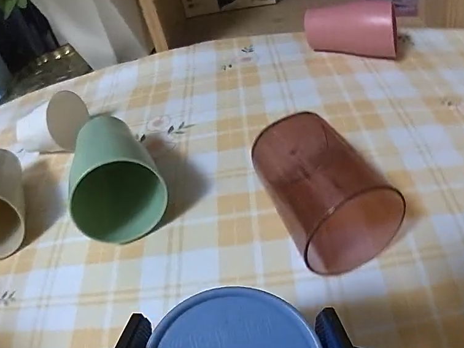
Operator: how far away is the green cup located at 115,188 from the camera in this shot
A rough figure will do. Answer in a sentence.
Robot: From where the picture was taken, the green cup located at 115,188 is about 0.31 m away.
Operator: how far away is the translucent brown cup located at 313,188 from the camera in this shot
A rough figure will do. Answer in a sentence.
Robot: From where the picture was taken, the translucent brown cup located at 313,188 is about 0.20 m away.
Operator: how far away is the pink cup located at 358,27 from the camera in this shot
A rough figure will do. Answer in a sentence.
Robot: From where the picture was taken, the pink cup located at 358,27 is about 0.36 m away.
Operator: From end to end, how long is the translucent brown cup located at 313,188? A rough figure will do. Answer in a sentence.
Robot: The span of the translucent brown cup located at 313,188 along its longest direction is 0.11 m.
